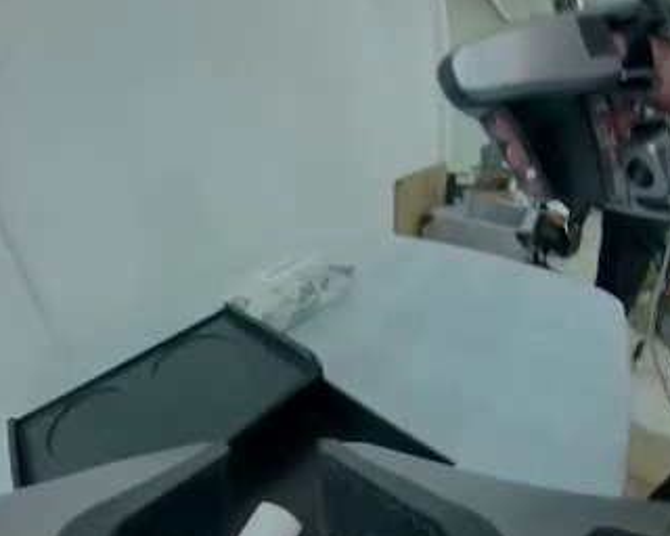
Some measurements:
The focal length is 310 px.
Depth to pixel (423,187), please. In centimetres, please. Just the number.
157.1
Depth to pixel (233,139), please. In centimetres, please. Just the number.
67.4
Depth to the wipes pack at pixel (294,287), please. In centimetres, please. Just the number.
40.5
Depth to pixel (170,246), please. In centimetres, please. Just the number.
60.6
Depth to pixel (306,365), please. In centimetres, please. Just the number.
25.9
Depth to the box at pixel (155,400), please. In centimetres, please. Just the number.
21.8
